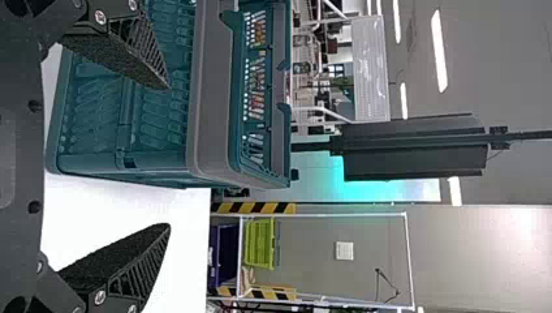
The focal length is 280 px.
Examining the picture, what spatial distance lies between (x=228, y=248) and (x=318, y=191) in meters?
0.81

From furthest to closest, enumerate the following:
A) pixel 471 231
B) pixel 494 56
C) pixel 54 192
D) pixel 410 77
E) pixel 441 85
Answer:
pixel 410 77, pixel 441 85, pixel 494 56, pixel 471 231, pixel 54 192

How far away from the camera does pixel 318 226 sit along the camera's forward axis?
217.2 cm

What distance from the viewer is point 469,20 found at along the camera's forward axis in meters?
3.47

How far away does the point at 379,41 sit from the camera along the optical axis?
1732 mm

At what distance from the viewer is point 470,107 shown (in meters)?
3.32

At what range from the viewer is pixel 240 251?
1904mm

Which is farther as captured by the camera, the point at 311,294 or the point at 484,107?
the point at 484,107

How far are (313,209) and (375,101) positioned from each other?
0.98 m

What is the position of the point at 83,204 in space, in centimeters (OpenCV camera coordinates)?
(-27.3, 6.8, 39.0)

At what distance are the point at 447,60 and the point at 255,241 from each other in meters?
3.71

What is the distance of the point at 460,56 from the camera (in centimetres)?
361.9

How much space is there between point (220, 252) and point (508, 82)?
3.13m

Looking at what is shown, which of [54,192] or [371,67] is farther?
[371,67]

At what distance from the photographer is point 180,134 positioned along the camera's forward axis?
317 millimetres

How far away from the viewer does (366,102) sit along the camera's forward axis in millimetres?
1677

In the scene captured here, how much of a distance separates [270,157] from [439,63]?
4.34 meters

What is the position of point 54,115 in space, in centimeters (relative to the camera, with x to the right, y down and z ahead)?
(-28.2, -5.0, 34.9)

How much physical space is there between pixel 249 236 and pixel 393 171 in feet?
3.49

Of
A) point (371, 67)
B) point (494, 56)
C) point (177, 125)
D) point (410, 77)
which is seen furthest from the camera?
point (410, 77)

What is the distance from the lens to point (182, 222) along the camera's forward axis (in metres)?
0.63

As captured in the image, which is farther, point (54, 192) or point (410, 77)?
point (410, 77)

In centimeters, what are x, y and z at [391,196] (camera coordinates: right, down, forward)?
(84.9, 31.3, 215.8)
